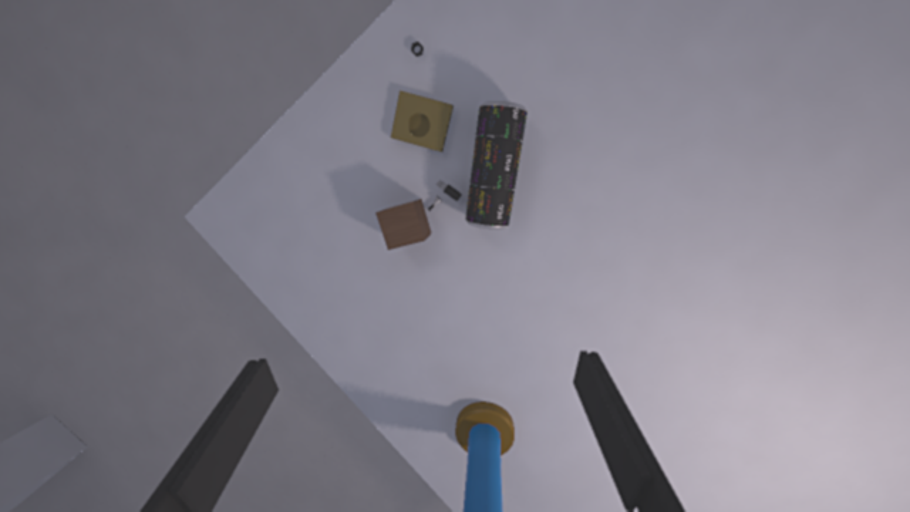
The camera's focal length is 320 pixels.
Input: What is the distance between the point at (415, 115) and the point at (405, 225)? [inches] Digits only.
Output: 5.3
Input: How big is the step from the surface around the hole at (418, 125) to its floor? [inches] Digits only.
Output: 0.3
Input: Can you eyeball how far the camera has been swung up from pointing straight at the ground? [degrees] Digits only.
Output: 16
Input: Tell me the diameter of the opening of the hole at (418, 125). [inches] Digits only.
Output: 1.1
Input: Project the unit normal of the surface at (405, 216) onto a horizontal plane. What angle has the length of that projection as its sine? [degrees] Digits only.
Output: 0
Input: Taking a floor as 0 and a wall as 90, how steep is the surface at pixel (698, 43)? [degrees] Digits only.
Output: 0
